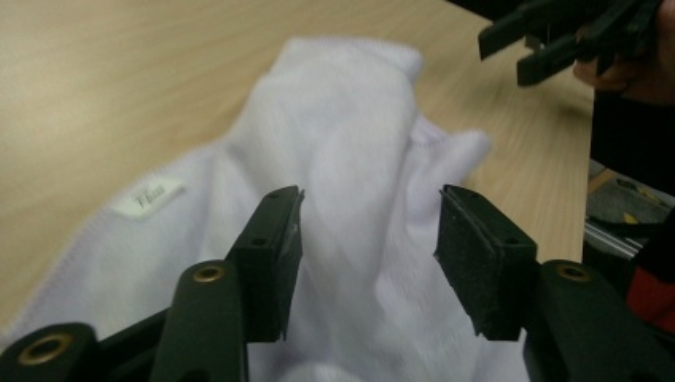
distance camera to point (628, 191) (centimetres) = 150
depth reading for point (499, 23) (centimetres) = 28
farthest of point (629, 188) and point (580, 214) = point (629, 188)
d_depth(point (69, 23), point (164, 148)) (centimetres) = 6
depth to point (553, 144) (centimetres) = 31
